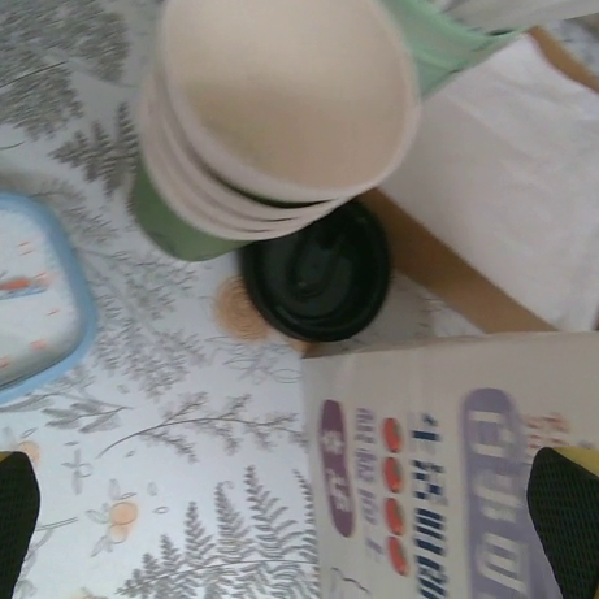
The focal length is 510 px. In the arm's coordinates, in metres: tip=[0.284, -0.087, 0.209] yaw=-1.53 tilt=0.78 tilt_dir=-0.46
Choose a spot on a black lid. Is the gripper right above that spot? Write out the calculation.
Black lid: pixel (322, 272)
Where the gripper would land: (124, 425)
Offset right in the picture: about 0.111 m
Offset up in the picture: about 0.088 m
Picture right, in the arm's axes = (cos(yaw), sin(yaw)) = (cos(-1.53), sin(-1.53)) = (0.041, -0.999)
Picture up, in the arm's axes = (-sin(yaw), cos(yaw)) = (0.999, 0.041)
Move = offset right * picture right + offset up * picture up = 0.111 * (0.041, -0.999) + 0.088 * (0.999, 0.041) = (0.092, -0.107) m
Goal = tip + move = (0.284, -0.087) + (0.092, -0.107) = (0.376, -0.194) m
Distance to move = sqrt(0.092^2 + (-0.107)^2) = 0.141 m
Lined up (within 0.02 m)? 0.141 >= 0.02, so no
